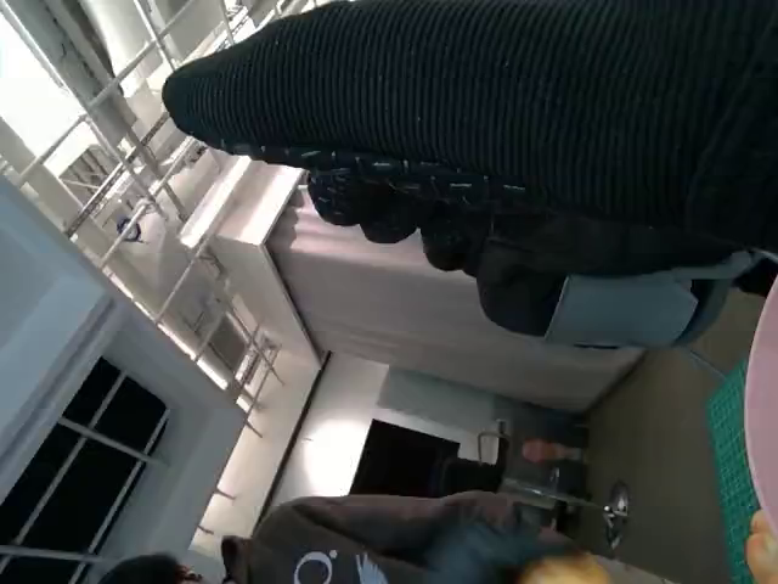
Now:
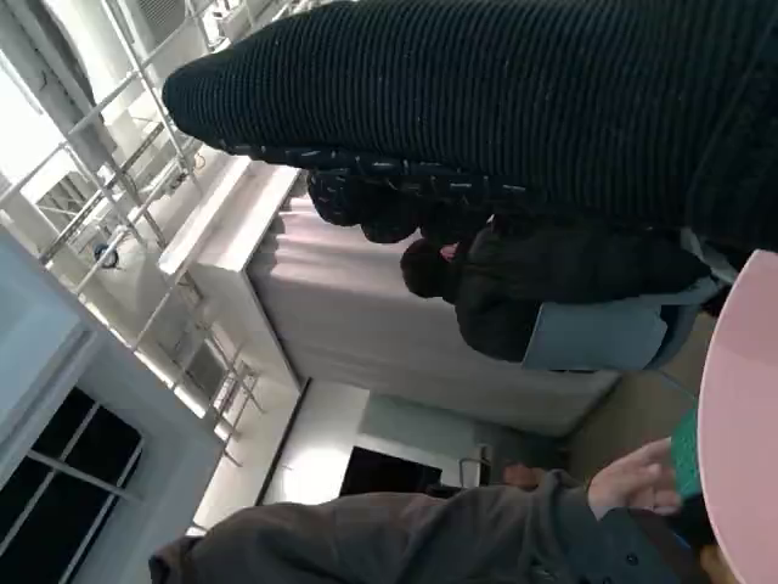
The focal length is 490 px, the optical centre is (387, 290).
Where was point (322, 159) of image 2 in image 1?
on the gripper
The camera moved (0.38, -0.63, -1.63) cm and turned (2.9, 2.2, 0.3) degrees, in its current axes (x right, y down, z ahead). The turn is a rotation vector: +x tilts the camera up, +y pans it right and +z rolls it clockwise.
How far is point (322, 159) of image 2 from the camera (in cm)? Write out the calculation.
Same point in image 1: it moves with the camera, so can't triangulate
Depth ≈ 7.1 cm
